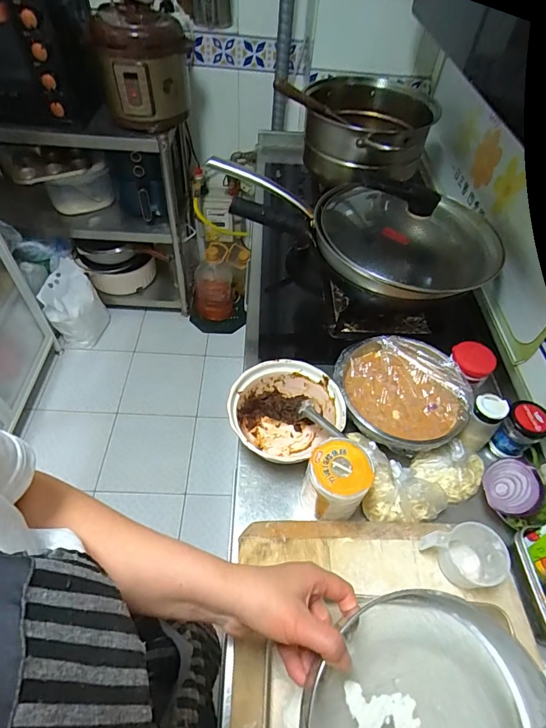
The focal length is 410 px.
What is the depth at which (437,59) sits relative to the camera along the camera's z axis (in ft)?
3.950

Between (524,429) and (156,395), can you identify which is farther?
(156,395)

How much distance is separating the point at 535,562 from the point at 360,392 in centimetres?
32.4

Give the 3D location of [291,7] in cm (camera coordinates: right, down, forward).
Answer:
(5.8, -111.6, 127.4)

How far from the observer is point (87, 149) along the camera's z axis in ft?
4.403

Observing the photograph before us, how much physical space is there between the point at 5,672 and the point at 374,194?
2.899ft

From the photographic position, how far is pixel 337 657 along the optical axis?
30.9 centimetres

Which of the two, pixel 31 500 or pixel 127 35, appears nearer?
pixel 31 500

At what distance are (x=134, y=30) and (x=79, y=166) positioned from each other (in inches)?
18.69

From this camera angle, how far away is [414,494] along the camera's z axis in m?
0.590

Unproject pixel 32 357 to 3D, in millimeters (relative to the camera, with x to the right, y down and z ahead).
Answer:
(-906, -25, 1532)

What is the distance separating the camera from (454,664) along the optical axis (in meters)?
0.444

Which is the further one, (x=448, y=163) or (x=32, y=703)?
(x=448, y=163)

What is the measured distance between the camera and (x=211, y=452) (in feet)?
4.896

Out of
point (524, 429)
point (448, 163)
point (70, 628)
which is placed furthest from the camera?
point (448, 163)

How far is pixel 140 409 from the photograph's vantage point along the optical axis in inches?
62.93

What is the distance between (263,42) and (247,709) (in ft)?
5.909

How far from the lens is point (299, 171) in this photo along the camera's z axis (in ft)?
4.663

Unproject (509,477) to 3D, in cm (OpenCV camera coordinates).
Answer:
(33.3, 15.9, 57.2)

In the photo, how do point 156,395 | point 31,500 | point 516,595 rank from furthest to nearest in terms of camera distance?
point 156,395 > point 516,595 > point 31,500

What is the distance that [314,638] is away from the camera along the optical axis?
0.312 m

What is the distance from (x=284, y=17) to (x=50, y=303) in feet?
4.137

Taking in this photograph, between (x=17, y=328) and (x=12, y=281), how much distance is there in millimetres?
173
